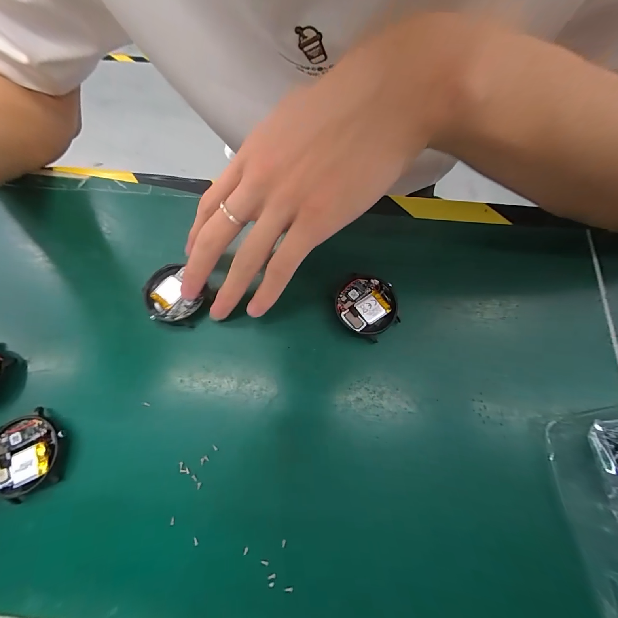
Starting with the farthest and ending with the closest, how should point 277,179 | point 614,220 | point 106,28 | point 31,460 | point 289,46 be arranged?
point 106,28
point 289,46
point 614,220
point 31,460
point 277,179

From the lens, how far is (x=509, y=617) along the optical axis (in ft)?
0.565

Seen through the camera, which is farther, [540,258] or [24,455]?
[540,258]

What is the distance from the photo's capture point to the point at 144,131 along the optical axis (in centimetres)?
125.9

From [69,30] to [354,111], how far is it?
282 millimetres

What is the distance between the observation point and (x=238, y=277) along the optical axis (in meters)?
0.187

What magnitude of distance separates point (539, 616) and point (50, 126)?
0.525 meters

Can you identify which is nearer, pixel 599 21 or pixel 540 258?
pixel 599 21

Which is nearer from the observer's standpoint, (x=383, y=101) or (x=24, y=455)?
(x=383, y=101)

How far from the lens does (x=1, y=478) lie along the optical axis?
176 mm

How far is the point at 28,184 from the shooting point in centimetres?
25.1

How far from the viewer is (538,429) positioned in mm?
198

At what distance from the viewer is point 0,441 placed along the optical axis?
183 millimetres

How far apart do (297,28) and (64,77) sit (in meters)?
0.224

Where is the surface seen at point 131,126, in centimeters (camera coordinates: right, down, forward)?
(-74.6, -77.0, 123.5)

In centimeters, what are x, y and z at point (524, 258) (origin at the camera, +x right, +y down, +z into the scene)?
(21.9, -5.2, 29.8)

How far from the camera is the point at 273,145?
0.511ft

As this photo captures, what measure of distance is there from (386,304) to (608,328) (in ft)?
0.520

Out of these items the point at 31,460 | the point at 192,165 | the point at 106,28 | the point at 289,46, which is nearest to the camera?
the point at 31,460

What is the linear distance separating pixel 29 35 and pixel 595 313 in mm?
483

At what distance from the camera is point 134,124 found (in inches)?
48.77

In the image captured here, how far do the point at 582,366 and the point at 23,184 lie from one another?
0.447 meters

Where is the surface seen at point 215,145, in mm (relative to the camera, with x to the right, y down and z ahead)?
(-430, -749, 1348)
